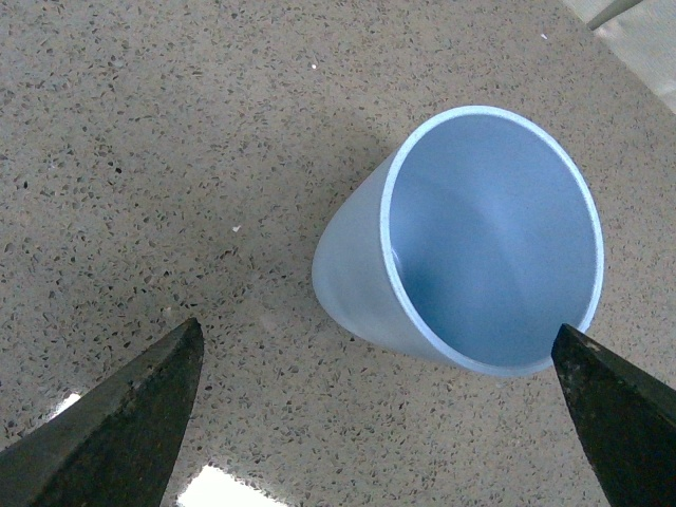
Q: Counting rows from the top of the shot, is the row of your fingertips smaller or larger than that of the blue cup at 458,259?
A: larger
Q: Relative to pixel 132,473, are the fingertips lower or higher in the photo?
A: higher
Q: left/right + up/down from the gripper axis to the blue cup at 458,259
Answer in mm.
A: 44 mm right, 22 mm down
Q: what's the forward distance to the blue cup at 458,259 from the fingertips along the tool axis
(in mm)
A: 81 mm
